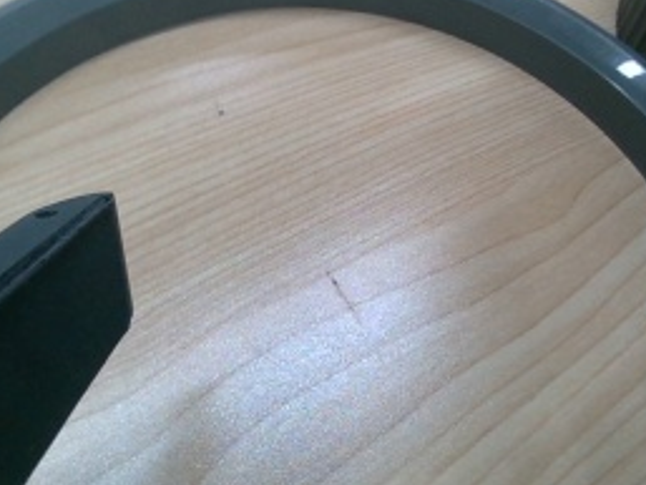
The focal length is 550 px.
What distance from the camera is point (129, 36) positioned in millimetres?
192

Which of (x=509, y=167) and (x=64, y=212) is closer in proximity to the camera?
(x=64, y=212)

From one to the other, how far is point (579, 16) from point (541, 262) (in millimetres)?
93

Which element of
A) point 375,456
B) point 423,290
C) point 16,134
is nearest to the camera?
point 375,456

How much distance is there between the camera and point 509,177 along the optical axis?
0.565 feet

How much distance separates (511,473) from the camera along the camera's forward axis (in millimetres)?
130

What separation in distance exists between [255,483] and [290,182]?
0.276 ft

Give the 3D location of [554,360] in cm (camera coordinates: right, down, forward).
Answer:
(6.2, 3.2, 14.3)

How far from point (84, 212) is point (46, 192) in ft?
0.300

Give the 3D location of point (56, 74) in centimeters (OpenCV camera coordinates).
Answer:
(-8.7, -5.5, 18.3)

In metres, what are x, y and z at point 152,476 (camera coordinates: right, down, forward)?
(-0.038, 0.053, 0.128)

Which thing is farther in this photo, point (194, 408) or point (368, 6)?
point (368, 6)

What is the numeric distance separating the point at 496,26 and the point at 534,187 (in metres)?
0.065

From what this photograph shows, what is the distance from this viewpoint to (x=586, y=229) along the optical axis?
0.536 feet

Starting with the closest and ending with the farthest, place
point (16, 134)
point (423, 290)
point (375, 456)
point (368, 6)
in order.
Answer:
point (375, 456), point (423, 290), point (16, 134), point (368, 6)

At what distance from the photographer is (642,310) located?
0.495ft

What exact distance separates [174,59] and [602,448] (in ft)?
0.581

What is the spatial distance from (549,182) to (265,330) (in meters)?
0.102

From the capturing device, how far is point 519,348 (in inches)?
5.69

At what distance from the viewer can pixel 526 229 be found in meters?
0.163

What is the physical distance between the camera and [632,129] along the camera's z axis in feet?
0.566

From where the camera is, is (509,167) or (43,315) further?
(509,167)

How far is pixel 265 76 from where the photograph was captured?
0.618 feet
